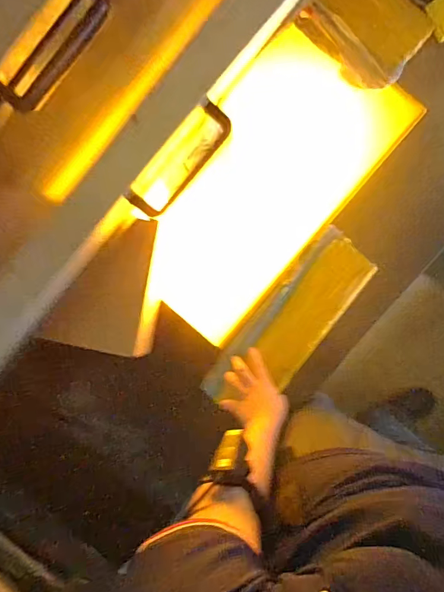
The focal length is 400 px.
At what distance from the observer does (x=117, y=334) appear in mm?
763

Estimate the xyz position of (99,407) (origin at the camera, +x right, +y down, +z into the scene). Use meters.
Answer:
(-0.256, 0.247, 0.887)

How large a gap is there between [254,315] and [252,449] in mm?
260

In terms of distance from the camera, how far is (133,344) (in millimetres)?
766

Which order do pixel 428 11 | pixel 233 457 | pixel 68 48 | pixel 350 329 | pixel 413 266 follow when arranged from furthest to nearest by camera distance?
1. pixel 350 329
2. pixel 413 266
3. pixel 428 11
4. pixel 68 48
5. pixel 233 457

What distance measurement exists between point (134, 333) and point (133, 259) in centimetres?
13.6

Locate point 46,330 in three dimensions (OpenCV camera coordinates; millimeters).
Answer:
(-296, 67, 741)

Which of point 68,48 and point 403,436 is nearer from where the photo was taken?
point 68,48

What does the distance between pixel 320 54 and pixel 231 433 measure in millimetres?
725

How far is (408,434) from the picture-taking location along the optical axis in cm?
107.0

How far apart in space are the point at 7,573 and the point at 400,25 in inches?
48.32

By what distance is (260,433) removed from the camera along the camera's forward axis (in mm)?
670

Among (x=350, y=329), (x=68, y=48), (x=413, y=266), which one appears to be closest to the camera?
(x=68, y=48)

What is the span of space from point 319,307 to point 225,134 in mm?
350

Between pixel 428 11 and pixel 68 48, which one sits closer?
pixel 68 48

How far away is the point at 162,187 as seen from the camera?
26.86 inches

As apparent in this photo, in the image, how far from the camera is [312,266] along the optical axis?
0.763 m

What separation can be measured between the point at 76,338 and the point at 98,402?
20.5 centimetres

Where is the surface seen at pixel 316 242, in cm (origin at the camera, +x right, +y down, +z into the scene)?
(18.8, -9.9, 76.7)

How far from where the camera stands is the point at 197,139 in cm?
67.3

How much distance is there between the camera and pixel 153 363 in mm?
880

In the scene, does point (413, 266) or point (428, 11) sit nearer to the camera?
point (428, 11)

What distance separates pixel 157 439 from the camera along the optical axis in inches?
35.19
